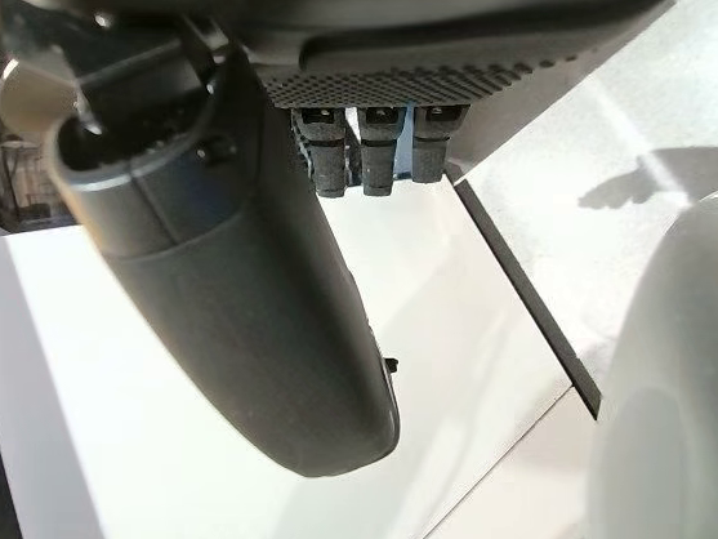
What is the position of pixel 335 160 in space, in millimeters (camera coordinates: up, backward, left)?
(45, -160, 10)

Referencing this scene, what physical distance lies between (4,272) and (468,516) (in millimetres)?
547

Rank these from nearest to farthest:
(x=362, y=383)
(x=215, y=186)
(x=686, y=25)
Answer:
(x=215, y=186), (x=362, y=383), (x=686, y=25)

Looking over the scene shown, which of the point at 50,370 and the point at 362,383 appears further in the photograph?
the point at 50,370

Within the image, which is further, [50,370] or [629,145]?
[629,145]

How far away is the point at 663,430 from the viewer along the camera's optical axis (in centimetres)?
10.3

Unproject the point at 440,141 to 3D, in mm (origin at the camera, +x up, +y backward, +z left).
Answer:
(43, -132, -27)

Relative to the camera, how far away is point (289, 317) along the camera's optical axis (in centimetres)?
6.3

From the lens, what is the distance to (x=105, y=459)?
0.310 meters

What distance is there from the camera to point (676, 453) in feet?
0.312

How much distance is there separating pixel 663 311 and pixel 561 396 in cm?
70.6

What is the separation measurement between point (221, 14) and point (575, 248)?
0.909 metres

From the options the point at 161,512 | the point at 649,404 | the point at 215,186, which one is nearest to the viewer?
the point at 215,186

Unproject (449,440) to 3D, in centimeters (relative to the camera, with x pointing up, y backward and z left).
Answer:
(-22.4, -52.9, -11.9)

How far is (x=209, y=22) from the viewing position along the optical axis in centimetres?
5.1

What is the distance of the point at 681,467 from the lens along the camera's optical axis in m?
0.092

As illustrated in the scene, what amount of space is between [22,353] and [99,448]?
0.098 m

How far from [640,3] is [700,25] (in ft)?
2.746

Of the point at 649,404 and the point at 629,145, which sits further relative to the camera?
the point at 629,145

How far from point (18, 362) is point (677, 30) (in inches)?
38.43

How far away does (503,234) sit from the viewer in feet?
3.107

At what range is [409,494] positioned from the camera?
0.455 metres

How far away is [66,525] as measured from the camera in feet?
0.902
